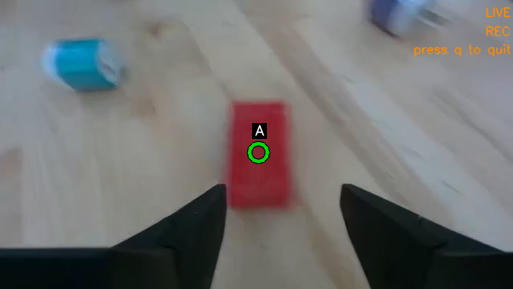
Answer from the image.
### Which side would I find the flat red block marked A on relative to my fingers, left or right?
left

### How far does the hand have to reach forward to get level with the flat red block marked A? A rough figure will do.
3 cm

